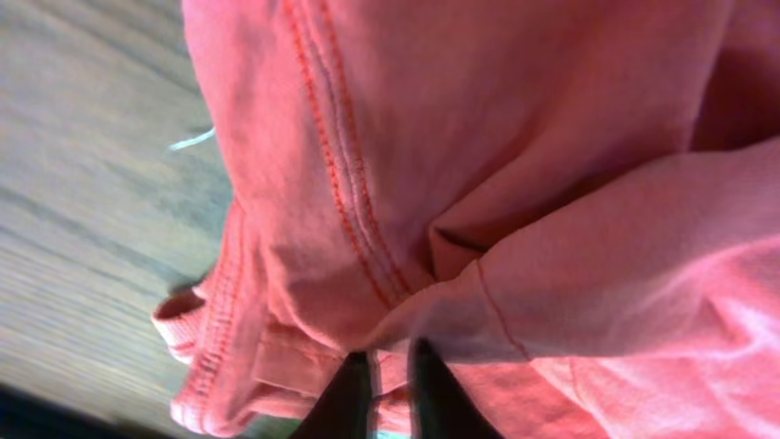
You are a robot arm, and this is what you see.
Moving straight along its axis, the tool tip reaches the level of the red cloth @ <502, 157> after 0.024 m.
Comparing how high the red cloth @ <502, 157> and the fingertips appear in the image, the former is higher.
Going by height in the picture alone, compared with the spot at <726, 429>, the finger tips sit higher.
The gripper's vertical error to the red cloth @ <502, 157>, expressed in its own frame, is 0.043 m up.
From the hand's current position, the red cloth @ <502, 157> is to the right.
